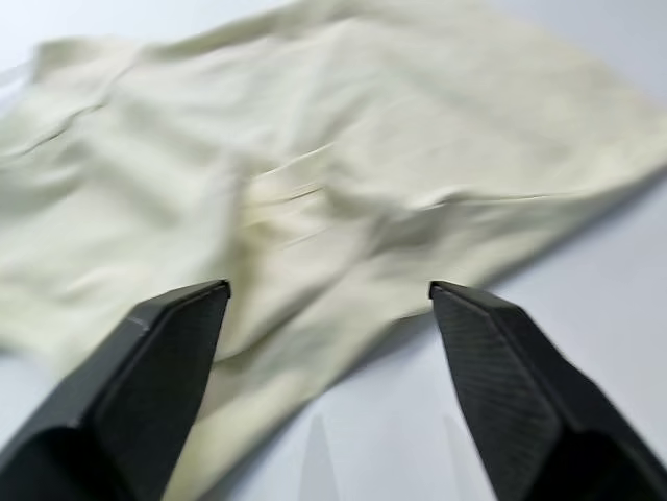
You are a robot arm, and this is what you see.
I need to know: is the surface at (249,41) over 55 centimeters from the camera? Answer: no
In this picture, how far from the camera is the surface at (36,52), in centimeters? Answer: The camera is 25.2 centimeters from the surface at (36,52).
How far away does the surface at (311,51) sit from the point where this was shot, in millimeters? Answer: I'd estimate 251 millimeters.
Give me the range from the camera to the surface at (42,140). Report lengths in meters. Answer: Roughly 0.213 meters from the viewpoint.
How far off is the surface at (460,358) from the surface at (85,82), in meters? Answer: I'd say 0.313 meters.
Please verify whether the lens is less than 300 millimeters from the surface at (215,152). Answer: yes
